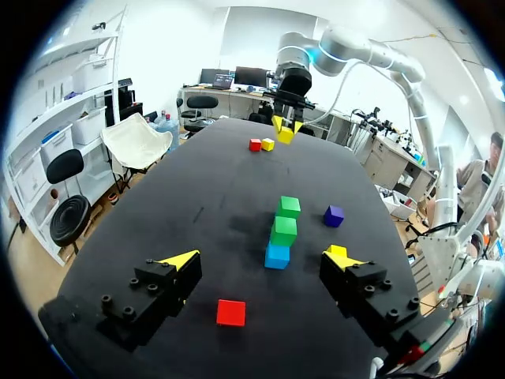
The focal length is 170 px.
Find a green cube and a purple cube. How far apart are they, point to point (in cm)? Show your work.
Green cube: at (282, 236), depth ≈ 21.8 cm
Purple cube: at (334, 216), depth ≈ 30.6 cm
Gap across the image ≈ 11.7 cm
Depth gap = 30.6 - 21.8 = 8.8 cm
Distance = √(gap across the image² + depth gap²) = √(11.7² + 8.8²) = 14.6 cm
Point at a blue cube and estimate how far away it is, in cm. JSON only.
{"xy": [278, 254], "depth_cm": 22.0}
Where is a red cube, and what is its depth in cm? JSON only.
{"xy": [230, 311], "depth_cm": 14.9}
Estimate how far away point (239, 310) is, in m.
0.152
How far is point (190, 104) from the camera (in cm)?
134.7
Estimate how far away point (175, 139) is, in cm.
170.1
